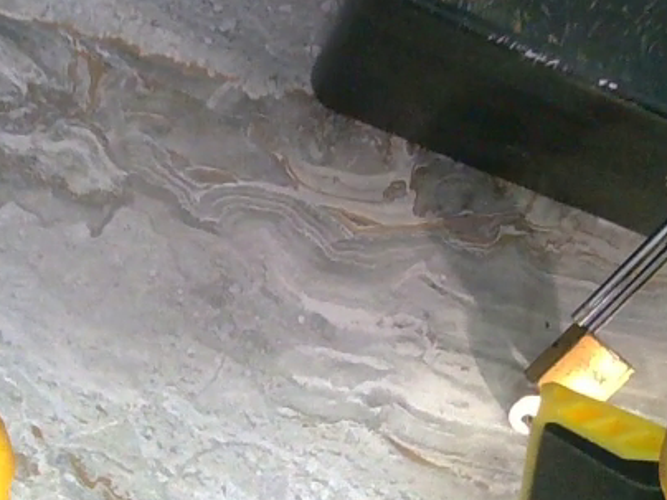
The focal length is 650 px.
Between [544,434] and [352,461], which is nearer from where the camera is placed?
[544,434]

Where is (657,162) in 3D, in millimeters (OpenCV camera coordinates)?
(95, -26, 189)

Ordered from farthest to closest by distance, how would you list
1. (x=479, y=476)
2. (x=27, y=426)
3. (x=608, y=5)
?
(x=479, y=476) → (x=27, y=426) → (x=608, y=5)

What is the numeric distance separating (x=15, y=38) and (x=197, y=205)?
0.083 meters

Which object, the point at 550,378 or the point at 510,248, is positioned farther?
the point at 510,248

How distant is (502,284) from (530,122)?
0.229 feet

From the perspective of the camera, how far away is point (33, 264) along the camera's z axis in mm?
205

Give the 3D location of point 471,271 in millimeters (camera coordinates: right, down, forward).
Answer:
(50, 7, 236)

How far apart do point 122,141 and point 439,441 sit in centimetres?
14.8

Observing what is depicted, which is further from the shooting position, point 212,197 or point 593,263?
point 593,263

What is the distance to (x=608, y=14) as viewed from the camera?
16.2 centimetres

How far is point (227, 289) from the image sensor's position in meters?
0.217

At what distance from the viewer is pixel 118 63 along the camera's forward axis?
0.713 feet

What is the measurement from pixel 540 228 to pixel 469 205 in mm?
29

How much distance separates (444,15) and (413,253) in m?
0.099

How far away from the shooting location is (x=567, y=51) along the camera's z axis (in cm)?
15.7

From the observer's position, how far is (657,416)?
24.5 cm

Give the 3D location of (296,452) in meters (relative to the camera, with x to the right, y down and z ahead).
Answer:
(-0.012, 0.066, 0.215)

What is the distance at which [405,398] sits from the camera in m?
0.225

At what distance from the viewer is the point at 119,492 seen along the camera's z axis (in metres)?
0.203

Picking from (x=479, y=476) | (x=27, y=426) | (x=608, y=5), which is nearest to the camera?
(x=608, y=5)

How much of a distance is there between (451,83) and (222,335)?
4.25 inches

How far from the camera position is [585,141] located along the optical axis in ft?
0.622
